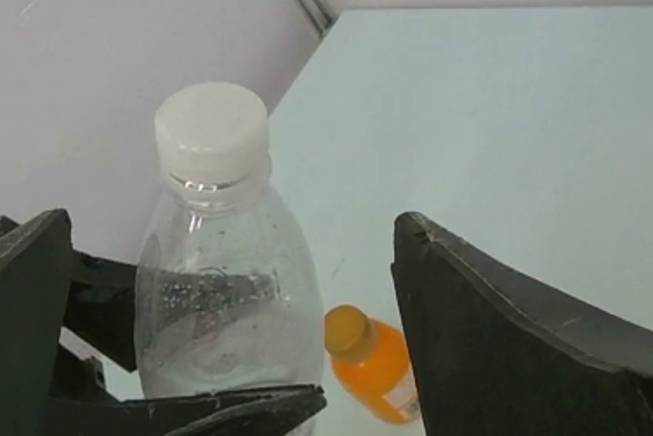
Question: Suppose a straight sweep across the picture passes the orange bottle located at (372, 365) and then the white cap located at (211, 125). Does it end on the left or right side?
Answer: Left

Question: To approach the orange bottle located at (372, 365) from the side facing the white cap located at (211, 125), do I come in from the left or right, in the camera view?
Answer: Left

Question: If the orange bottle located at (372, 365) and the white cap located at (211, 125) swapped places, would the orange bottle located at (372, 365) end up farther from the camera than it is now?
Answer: No

